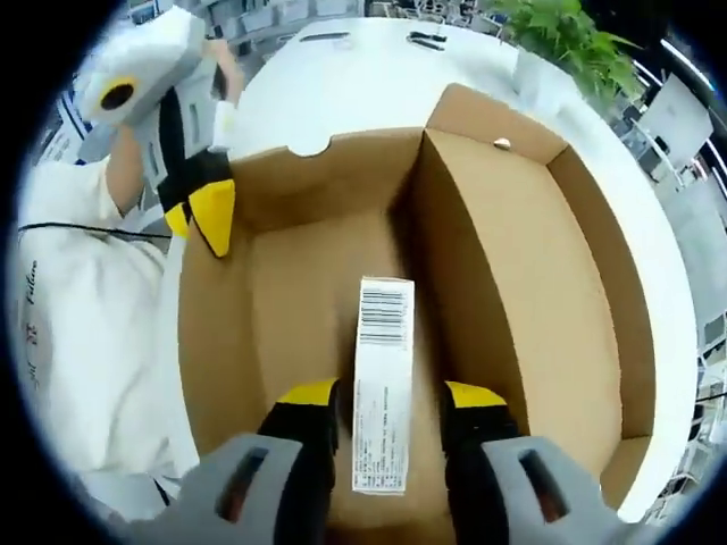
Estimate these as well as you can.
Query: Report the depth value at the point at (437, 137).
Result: approximately 13.2 centimetres
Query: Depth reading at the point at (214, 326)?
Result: approximately 11.5 centimetres
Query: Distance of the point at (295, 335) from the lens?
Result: approximately 17.0 centimetres
